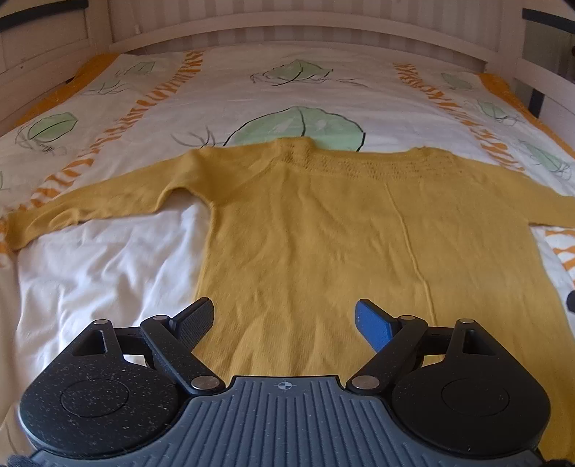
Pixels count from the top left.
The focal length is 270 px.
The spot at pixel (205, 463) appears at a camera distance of 34 millimeters.
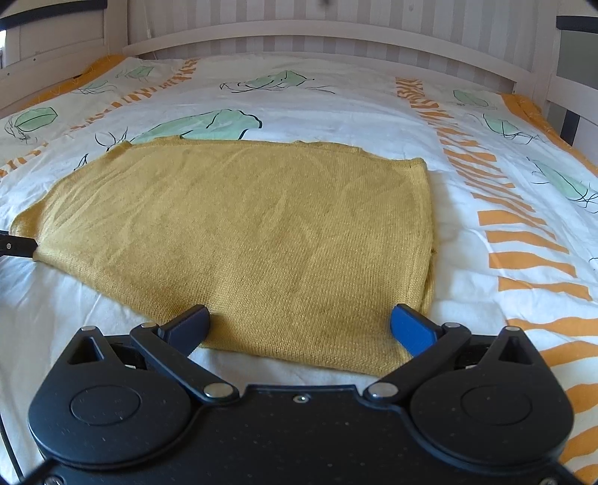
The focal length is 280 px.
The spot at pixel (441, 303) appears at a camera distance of 133 millimeters.
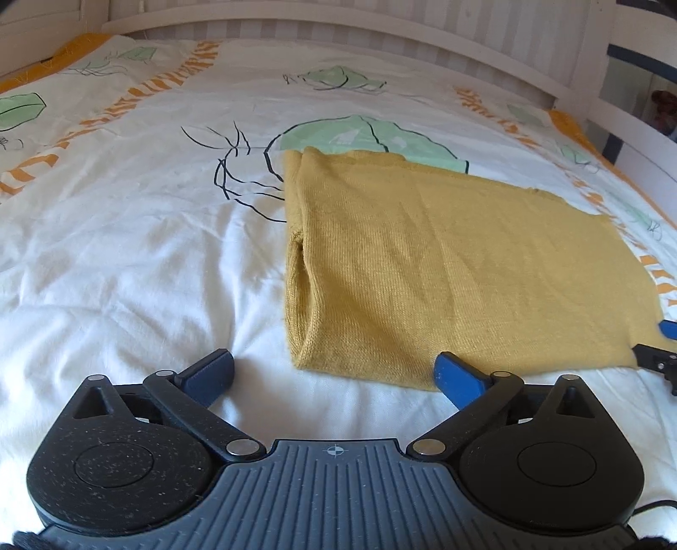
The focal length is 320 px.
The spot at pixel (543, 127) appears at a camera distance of 720 millimeters.
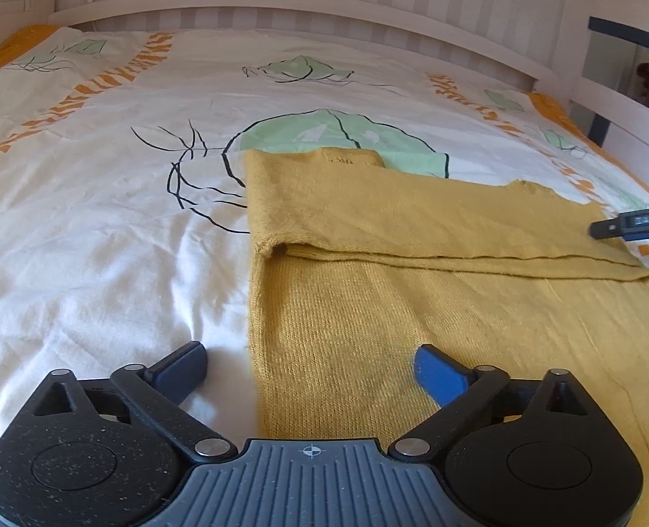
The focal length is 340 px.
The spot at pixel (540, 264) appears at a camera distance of 202 millimeters.
